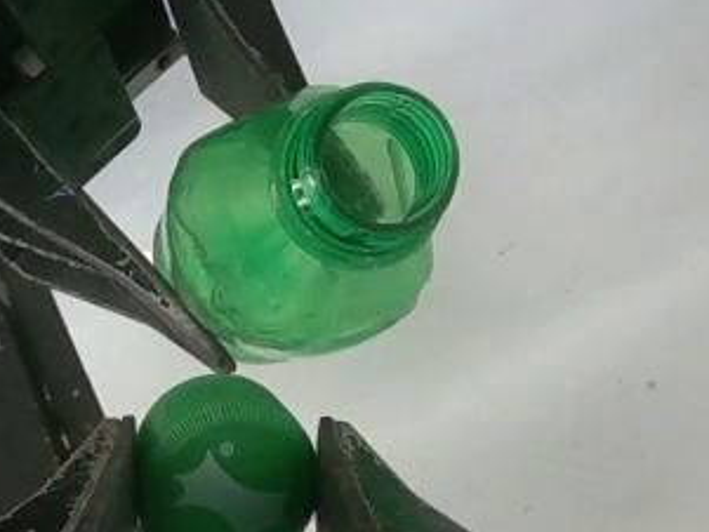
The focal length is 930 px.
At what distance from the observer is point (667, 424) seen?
1.456 feet

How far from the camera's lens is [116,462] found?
0.120 m

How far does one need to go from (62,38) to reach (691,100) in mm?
398

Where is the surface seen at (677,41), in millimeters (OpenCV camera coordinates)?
(183, -128, 564)

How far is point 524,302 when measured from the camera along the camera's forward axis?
492mm

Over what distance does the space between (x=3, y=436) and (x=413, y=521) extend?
1.511ft

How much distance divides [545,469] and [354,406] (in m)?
0.099

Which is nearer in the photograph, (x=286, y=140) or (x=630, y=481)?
(x=286, y=140)

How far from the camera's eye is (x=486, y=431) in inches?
18.04

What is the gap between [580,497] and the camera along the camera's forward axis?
1.418 feet

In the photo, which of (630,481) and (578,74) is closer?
(630,481)

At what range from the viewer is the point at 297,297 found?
19.4cm

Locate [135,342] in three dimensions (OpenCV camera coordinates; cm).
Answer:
(-12.8, 4.4, 52.6)

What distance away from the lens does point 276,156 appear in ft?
0.561

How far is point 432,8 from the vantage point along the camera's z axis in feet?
2.032

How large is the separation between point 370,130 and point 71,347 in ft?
1.354

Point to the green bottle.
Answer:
(305,245)

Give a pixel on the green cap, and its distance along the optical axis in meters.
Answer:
(227, 476), 0.133 meters

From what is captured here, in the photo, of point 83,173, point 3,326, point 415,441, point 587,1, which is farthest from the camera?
point 587,1
